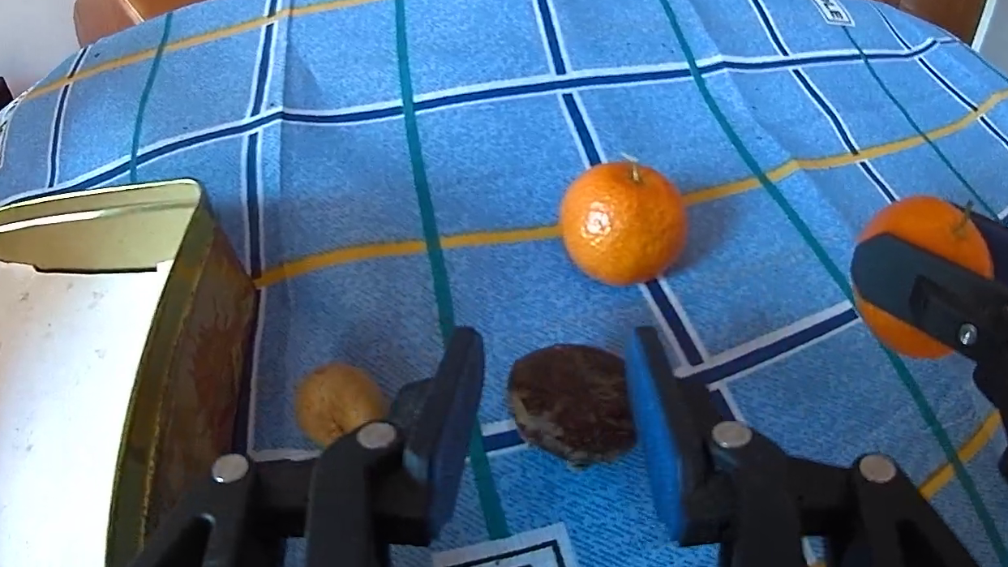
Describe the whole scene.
A blue checked cloth covers a table, with two orange citrus fruits, a small tan roundish item and a dark brown roundish item on it. An open container with something white in it is at the left. Dark gripper fingers reach in from the bottom, and another dark gripper-like part is at the right.

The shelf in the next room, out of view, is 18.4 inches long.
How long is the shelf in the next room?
The shelf in the next room is 18.4 inches long.

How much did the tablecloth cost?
I can't tell what the tablecloth cost from a photo.

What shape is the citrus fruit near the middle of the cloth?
Round, slightly flattened

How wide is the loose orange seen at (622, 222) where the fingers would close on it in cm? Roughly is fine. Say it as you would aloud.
five centimetres

